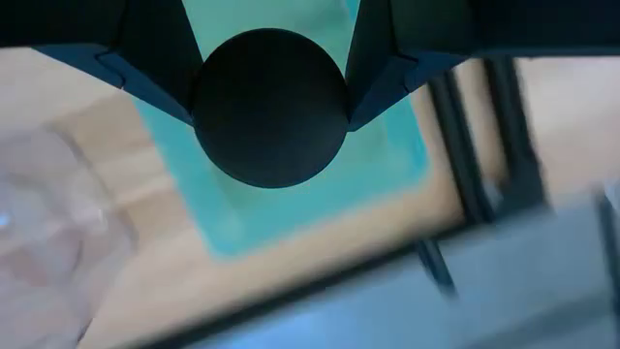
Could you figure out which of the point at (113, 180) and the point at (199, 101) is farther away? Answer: point at (113, 180)
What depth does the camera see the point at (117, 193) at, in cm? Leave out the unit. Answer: 29.3
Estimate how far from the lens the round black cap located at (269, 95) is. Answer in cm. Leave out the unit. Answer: 8.6
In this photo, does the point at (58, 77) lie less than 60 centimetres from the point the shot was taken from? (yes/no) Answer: Yes.
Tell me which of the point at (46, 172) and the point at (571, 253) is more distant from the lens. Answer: point at (571, 253)
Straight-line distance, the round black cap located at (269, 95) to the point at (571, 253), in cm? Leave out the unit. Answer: 167.8
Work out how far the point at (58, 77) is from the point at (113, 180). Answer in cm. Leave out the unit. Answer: 9.9
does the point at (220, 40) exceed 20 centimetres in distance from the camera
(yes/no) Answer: Yes.
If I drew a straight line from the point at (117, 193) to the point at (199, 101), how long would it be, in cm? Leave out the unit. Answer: 25.6
